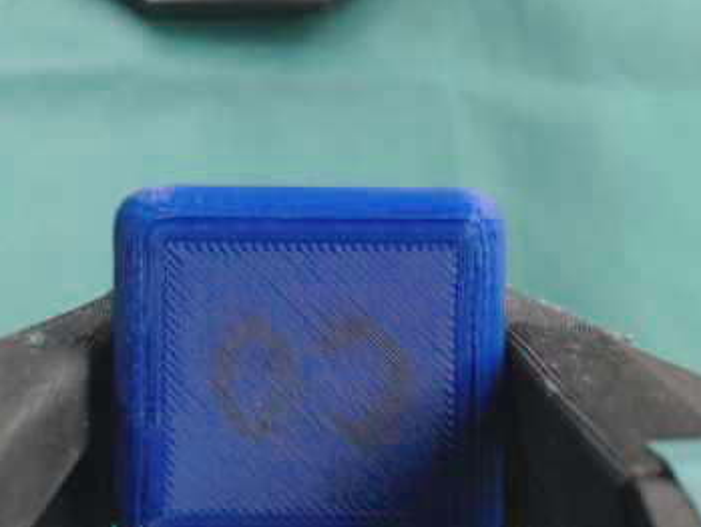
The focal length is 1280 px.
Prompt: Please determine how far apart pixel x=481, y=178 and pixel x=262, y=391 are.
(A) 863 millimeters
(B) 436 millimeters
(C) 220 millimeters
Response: B

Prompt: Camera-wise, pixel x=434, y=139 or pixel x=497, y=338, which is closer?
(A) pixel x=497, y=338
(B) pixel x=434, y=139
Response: A

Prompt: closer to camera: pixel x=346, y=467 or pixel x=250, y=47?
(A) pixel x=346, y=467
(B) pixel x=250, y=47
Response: A

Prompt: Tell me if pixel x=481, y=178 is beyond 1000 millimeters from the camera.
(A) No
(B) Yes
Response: A

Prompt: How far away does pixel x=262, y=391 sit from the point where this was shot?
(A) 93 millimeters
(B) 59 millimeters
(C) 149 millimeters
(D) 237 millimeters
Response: C

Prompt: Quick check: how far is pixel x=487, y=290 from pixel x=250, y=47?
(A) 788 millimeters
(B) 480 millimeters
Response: B

